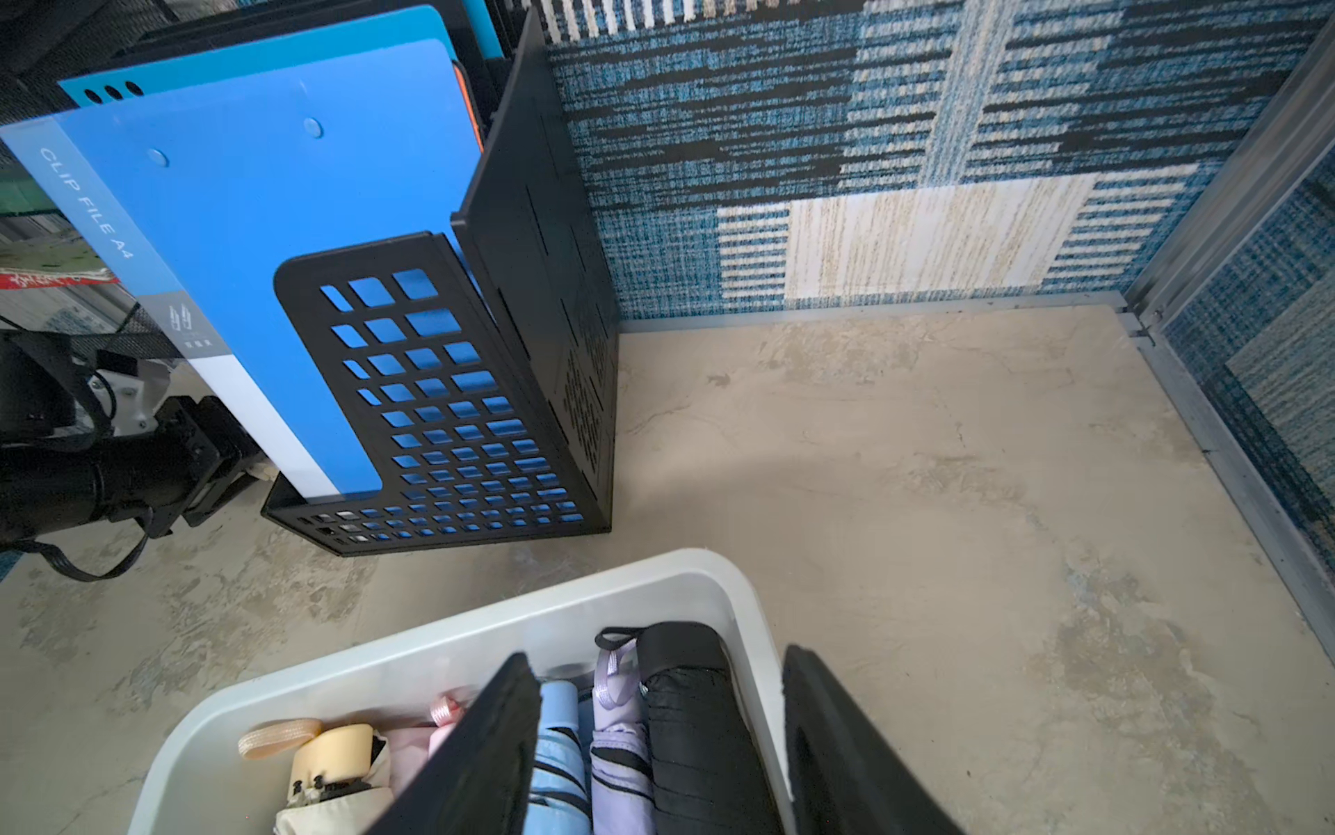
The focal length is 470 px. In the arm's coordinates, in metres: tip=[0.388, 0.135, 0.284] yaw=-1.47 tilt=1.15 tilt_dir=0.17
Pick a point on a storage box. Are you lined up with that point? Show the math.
Storage box: pixel (464, 645)
Going straight down, the gripper lands at: (714, 762)
Gap right in the picture ≈ -0.120 m
Gap up in the picture ≈ 0.042 m
Picture right, in the arm's axes = (cos(yaw), sin(yaw)) = (cos(-1.47), sin(-1.47)) = (0.101, -0.995)
Picture up, in the arm's axes = (-sin(yaw), cos(yaw)) = (0.995, 0.101)
Move = gap right × picture right + gap up × picture up = -0.120 × (0.101, -0.995) + 0.042 × (0.995, 0.101) = (0.030, 0.124) m
Target = tip + move = (0.388, 0.135) + (0.030, 0.124) = (0.418, 0.259) m
Distance to move = √(0.030² + 0.124²) = 0.128 m
Lined up (within 0.02 m)? 0.128 ≥ 0.02, so no
